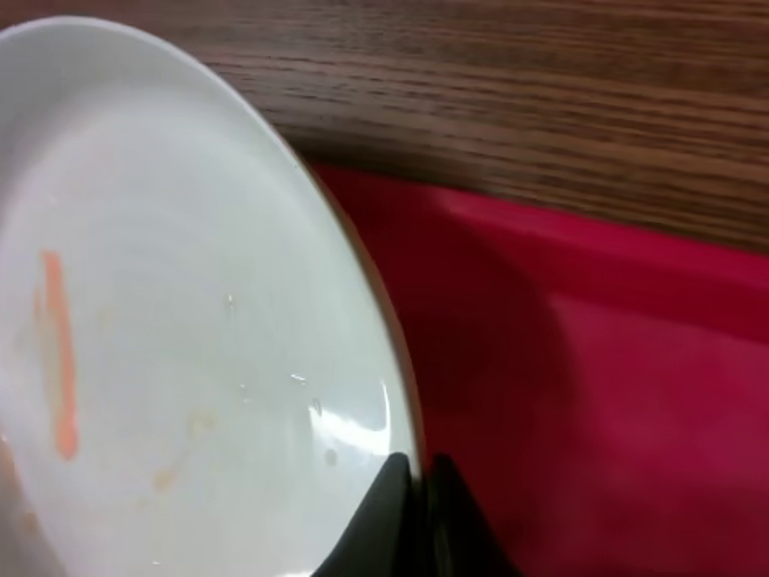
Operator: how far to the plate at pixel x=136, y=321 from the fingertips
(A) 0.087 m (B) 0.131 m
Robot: (A) 0.087 m
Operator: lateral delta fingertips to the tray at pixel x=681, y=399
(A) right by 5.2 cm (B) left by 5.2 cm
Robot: (A) right by 5.2 cm
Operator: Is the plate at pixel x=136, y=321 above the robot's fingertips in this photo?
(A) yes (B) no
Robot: (A) yes
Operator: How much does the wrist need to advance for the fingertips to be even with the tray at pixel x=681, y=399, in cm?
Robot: 1.2 cm
